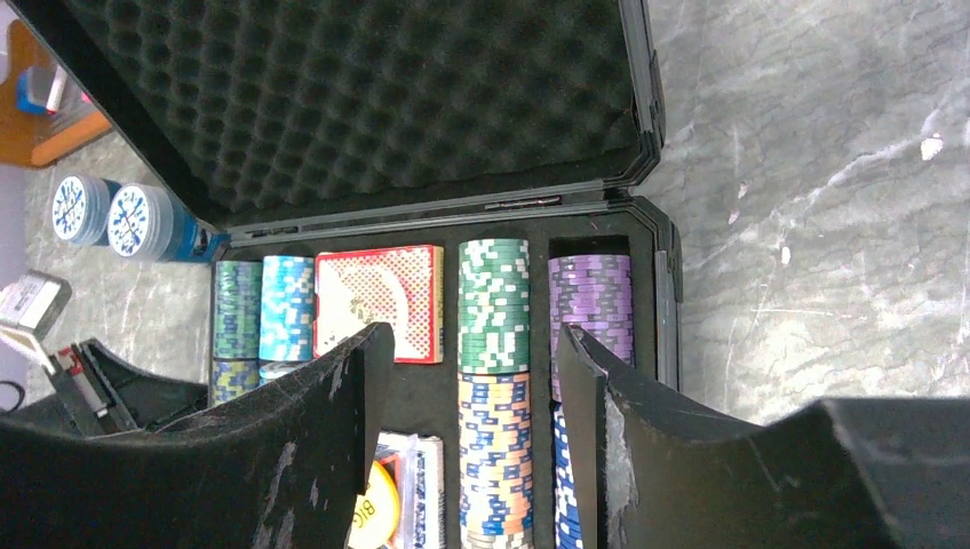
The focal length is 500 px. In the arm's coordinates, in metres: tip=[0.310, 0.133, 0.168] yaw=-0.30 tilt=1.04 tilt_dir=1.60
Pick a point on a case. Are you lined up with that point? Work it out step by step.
Case: at (344, 125)
Going straight down, the gripper lands at: (617, 325)
Offset right in the image ≈ -0.134 m
Offset up in the image ≈ 0.116 m
Image right, in the arm's axes = (cos(yaw), sin(yaw)) = (cos(-0.30), sin(-0.30)) = (0.955, -0.296)
Image up, in the arm's axes = (-sin(yaw), cos(yaw)) = (0.296, 0.955)
Move = offset right × image right + offset up × image up = -0.134 × (0.955, -0.296) + 0.116 × (0.296, 0.955) = (-0.094, 0.150) m
New position = tip + move = (0.310, 0.133) + (-0.094, 0.150) = (0.216, 0.283) m
Length of the move = √((-0.094)² + 0.150²) = 0.177 m
Lined up (within 0.02 m)? 0.177 ≥ 0.02, so no
